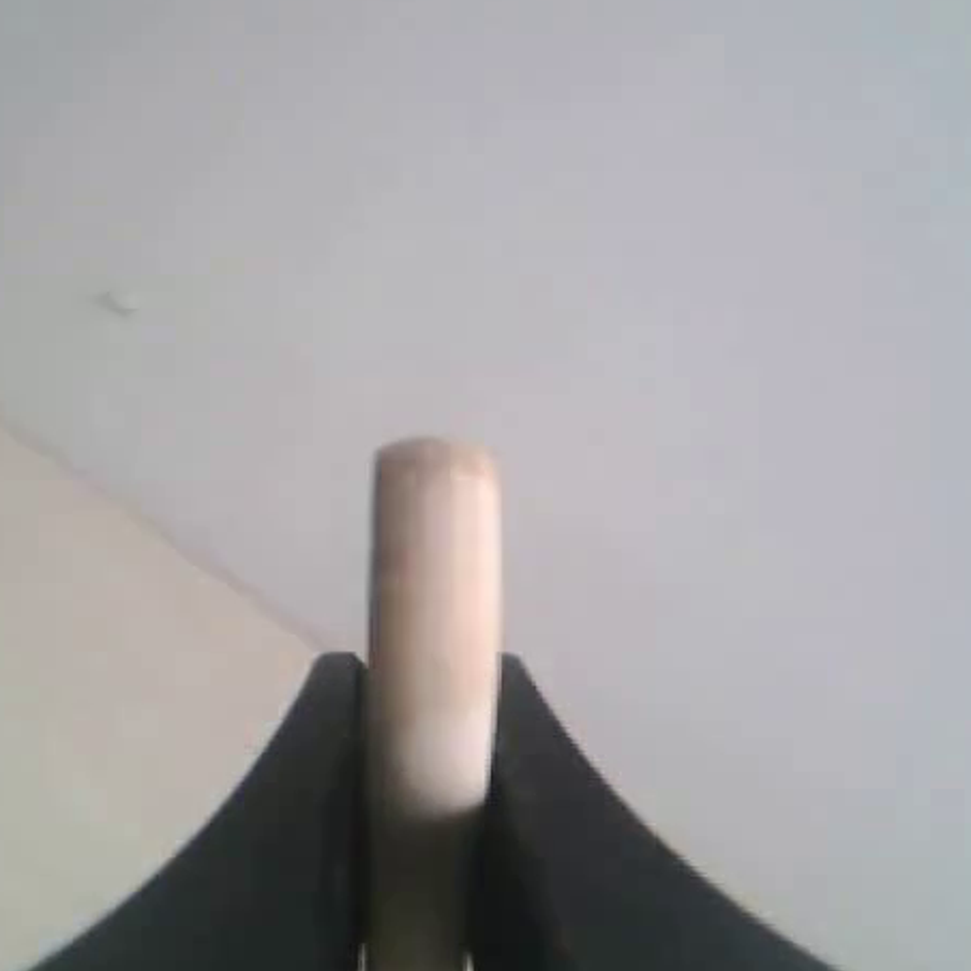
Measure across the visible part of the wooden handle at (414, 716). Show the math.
Real span ≈ 1.1 cm
Edges: (366, 715), (493, 719)
Span in the image = sqrt((493 - 366)^2 + (719 - 715)^2) = 127 px
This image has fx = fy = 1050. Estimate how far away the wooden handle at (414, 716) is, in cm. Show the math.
Depth = focal length * real span / span in the image = 1050 * 1.1 / 127 = 9.1 cm
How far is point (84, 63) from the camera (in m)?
0.57
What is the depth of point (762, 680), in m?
0.51
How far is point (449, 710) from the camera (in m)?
0.09
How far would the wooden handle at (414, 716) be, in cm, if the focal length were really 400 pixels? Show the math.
Depth = focal length * real span / span in the image = 400 * 1.1 / 127 = 3.5 cm
